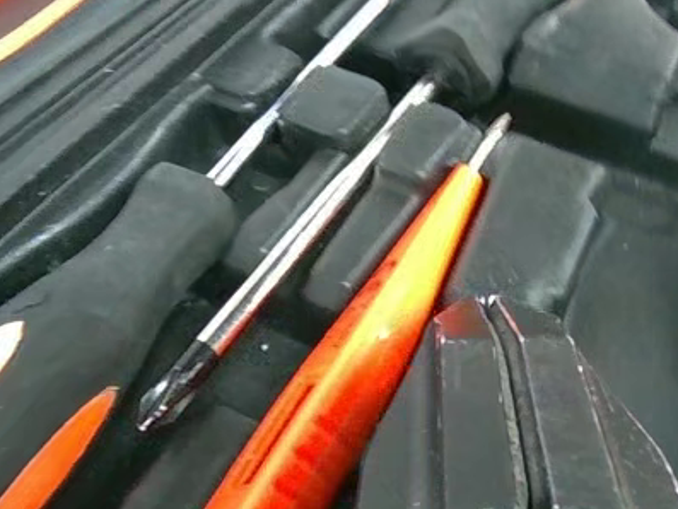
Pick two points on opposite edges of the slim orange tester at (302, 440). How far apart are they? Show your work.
Actual span ≈ 1.4 cm
Opposite edges: (266, 416), (349, 471)
Span in the image = √((349 − 266)² + (471 − 416)²) = 100 px
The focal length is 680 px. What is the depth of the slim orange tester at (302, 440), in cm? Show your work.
Distance = focal length × actual span ÷ span in the image = 680 × 1.4 ÷ 100 = 9.5 cm
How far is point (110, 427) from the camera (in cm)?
10.2
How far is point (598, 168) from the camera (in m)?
0.129
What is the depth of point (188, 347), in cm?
10.5
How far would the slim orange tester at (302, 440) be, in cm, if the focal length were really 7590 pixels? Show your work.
Distance = focal length × actual span ÷ span in the image = 7590 × 1.4 ÷ 100 = 106.3 cm
